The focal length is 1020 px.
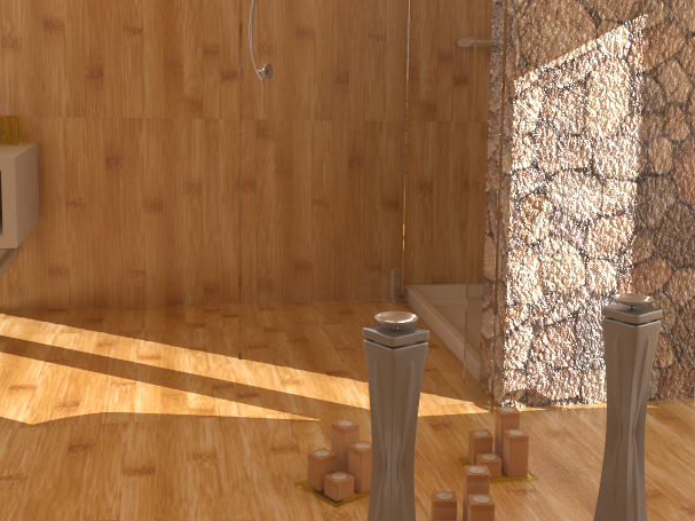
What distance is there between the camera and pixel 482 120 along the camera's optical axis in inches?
101

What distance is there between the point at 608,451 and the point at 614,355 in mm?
180

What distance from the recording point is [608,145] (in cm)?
248

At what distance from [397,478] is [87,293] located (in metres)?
2.21

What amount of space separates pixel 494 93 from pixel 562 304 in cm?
56

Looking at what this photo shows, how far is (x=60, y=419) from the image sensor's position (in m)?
2.52

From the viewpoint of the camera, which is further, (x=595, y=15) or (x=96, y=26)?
(x=96, y=26)

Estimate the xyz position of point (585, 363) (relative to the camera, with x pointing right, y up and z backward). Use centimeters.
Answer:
(61, -26, -258)

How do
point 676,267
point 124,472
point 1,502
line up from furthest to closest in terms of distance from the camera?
point 676,267 > point 124,472 > point 1,502

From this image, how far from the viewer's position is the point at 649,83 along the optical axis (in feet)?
8.08

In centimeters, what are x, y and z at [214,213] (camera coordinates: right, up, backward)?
(-47, 17, -361)

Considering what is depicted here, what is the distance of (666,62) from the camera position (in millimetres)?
2459

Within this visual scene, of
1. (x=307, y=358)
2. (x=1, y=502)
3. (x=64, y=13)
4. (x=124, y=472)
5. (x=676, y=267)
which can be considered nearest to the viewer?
(x=1, y=502)

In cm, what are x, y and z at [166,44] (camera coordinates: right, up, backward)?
(-62, 74, -347)

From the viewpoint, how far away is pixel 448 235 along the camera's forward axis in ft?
12.3

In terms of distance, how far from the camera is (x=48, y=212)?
3.52m

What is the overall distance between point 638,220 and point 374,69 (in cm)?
120

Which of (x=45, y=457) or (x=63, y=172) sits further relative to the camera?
(x=63, y=172)

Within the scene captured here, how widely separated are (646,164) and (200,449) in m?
1.28

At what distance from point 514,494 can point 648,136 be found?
969 millimetres

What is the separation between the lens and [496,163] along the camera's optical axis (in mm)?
2462

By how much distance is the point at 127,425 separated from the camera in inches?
97.7

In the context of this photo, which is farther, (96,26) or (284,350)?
(96,26)
